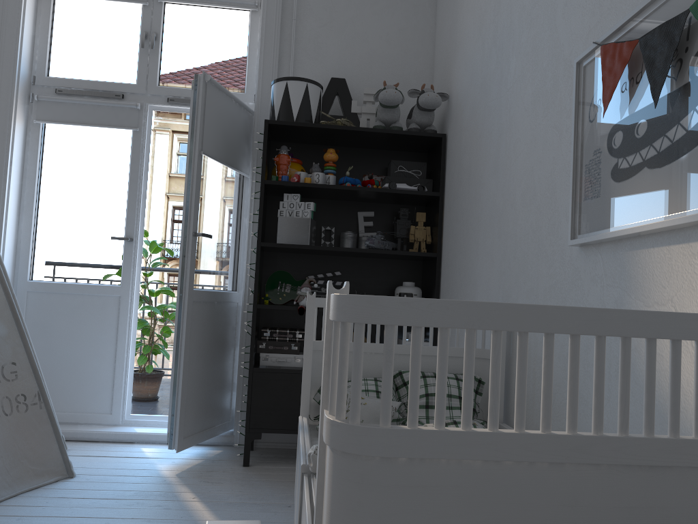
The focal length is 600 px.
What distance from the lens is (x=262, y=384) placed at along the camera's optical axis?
290cm

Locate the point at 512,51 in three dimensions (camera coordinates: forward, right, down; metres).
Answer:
(2.16, 0.58, -0.77)

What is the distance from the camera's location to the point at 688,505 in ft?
2.28

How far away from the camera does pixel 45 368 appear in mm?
3312

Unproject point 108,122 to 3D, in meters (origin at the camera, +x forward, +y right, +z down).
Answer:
(3.40, -1.35, -0.81)

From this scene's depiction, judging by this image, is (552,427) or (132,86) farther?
(132,86)

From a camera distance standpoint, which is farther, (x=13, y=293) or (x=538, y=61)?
(x=13, y=293)

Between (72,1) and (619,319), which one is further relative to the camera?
(72,1)

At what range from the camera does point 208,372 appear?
10.1ft

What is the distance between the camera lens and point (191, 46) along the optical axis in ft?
11.4

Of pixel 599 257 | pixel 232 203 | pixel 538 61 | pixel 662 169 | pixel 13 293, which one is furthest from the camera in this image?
pixel 232 203

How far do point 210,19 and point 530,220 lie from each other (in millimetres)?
2478

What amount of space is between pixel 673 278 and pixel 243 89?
9.33ft

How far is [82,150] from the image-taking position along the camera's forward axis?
3401 millimetres

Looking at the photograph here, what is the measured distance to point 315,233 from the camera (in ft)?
10.2

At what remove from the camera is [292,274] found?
3272 mm

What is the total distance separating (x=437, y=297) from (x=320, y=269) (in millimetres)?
677

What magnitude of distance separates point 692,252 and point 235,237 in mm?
2556

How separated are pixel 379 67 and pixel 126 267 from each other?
71.5 inches

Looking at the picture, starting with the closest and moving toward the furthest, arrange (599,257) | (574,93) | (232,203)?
(599,257) → (574,93) → (232,203)

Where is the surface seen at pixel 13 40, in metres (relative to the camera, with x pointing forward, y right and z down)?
(3.23, -1.79, -1.21)

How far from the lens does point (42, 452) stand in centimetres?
251

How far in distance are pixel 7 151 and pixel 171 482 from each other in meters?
1.96
